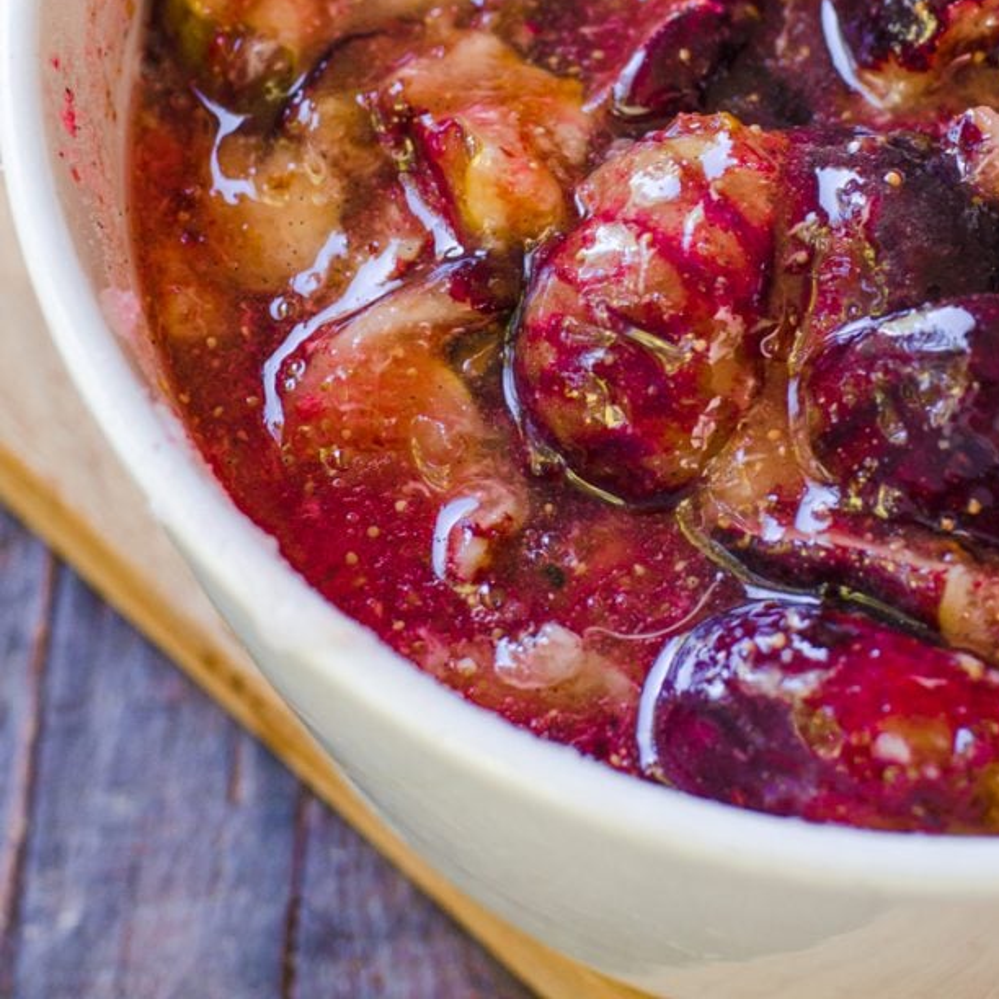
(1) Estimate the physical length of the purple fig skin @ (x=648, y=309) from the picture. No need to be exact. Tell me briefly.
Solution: 35 mm, roughly.
